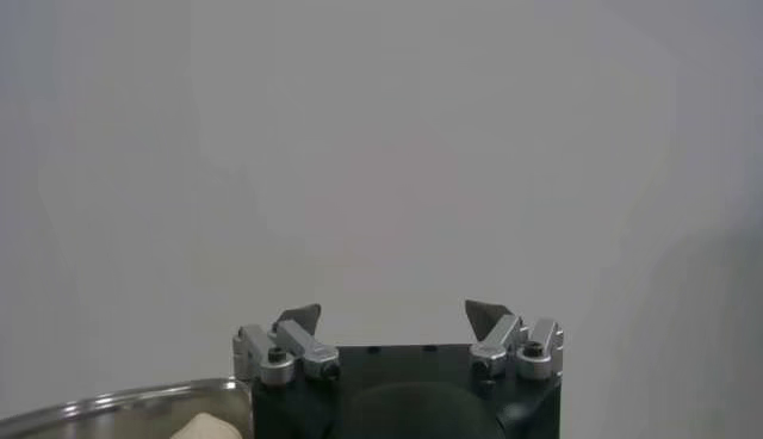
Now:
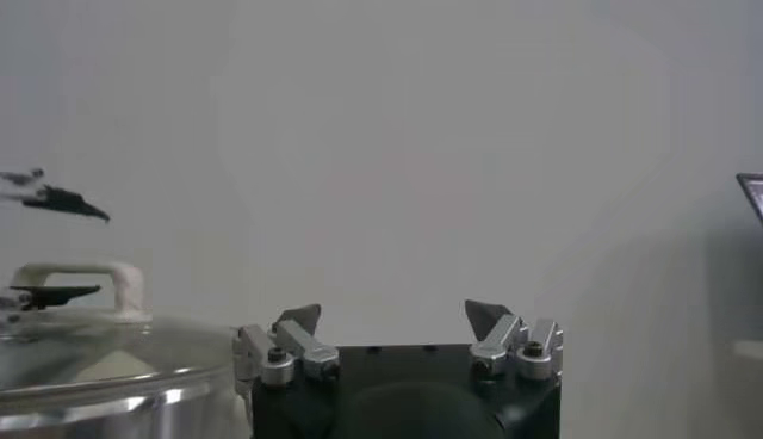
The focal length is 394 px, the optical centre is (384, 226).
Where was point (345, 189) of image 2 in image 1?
[392, 224]
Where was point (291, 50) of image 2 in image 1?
[326, 97]
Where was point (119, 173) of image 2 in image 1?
[178, 236]
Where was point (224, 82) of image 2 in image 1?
[266, 136]
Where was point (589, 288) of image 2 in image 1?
[647, 293]
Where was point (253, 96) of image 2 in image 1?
[295, 145]
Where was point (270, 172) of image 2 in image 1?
[318, 217]
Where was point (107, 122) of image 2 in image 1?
[162, 188]
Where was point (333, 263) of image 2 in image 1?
[388, 298]
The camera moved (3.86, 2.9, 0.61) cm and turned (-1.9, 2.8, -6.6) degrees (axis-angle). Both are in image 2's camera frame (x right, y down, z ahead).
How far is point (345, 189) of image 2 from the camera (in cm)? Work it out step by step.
In image 1: (392, 224)
Lens distortion: small
With the camera's turn undone = (392, 224) rotated by (1.9, -2.8, 6.6) degrees = (374, 211)
Disparity in x = 374 − 345 = 29 px
Pixels from centre = 374 − 384 = -10 px
Depth = (focal length × move right − pixels from centre × move ahead) ÷ disparity = (394 × 3.86 − (-10) × 0.61) ÷ 29 = (1520.84 − (-6.1)) ÷ 29 = 1526.94 ÷ 29 = 52.7 cm
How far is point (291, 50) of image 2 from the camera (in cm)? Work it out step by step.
In image 1: (326, 97)
Lens distortion: small
With the camera's turn undone = (326, 97) rotated by (1.9, -2.8, 6.6) degrees = (322, 74)
Disparity in x = 322 − 291 = 31 px
Pixels from centre = 322 − 384 = -62 px
Depth = (focal length × move right − pixels from centre × move ahead) ÷ disparity = (394 × 3.86 − (-62) × 0.61) ÷ 31 = (1520.84 − (-37.82)) ÷ 31 = 1558.66 ÷ 31 = 50.3 cm
